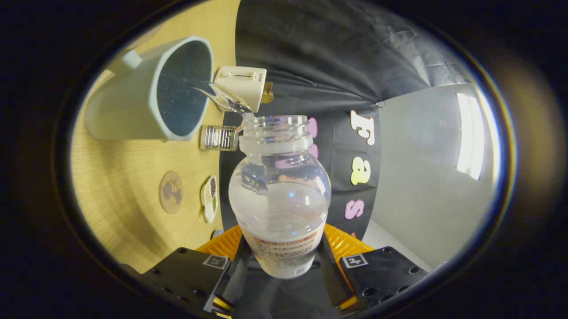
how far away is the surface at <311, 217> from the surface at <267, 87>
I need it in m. ~0.522 meters
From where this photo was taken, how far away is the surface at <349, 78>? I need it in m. It's 0.835 meters away.
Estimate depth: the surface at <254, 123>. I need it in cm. The surface at <254, 123> sits about 7.4 centimeters away.
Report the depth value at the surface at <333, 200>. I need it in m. I'd estimate 0.989 meters.
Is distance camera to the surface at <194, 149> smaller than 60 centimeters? Yep
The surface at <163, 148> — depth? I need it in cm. Somewhere near 15.8 centimeters.
